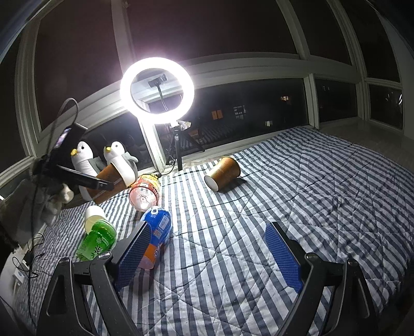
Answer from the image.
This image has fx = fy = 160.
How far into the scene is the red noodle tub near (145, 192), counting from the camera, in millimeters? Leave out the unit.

415

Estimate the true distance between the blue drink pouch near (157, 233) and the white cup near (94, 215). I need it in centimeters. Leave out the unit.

22.2

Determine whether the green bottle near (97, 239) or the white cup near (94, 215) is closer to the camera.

green bottle

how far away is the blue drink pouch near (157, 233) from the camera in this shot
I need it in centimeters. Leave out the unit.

28.1

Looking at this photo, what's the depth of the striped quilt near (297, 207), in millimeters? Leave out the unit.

304

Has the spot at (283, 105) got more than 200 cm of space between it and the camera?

nope

